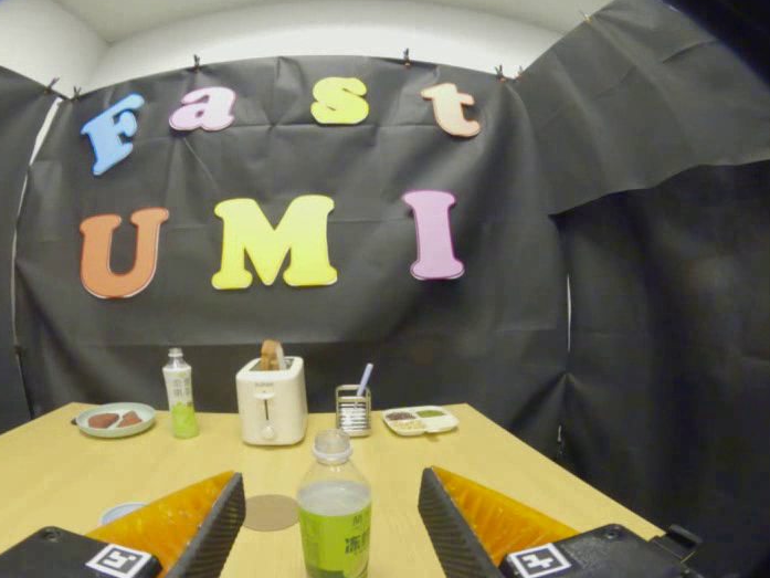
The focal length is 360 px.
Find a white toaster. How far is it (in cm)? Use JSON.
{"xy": [272, 400], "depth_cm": 62.7}
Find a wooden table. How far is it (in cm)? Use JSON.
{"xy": [61, 466], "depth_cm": 43.3}
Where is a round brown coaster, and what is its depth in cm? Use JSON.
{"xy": [271, 513], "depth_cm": 40.0}
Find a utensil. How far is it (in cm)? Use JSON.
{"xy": [352, 409], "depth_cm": 70.7}
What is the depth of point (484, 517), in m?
0.097
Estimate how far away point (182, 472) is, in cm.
50.1
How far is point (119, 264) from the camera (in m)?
0.890
